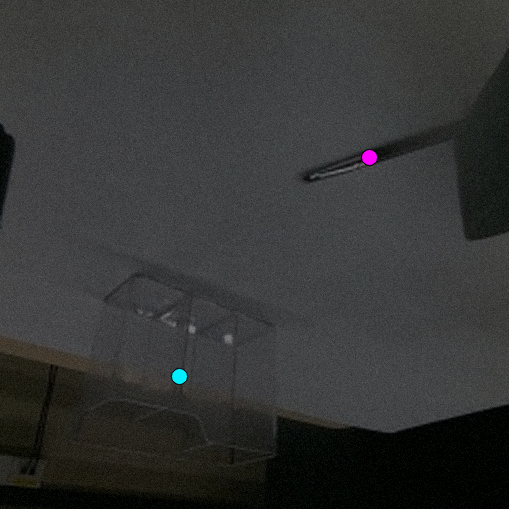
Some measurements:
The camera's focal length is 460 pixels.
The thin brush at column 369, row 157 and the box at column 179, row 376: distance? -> 17.7 cm
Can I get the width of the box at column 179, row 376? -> 13.1 cm
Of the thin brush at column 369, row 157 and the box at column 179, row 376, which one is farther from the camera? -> The box
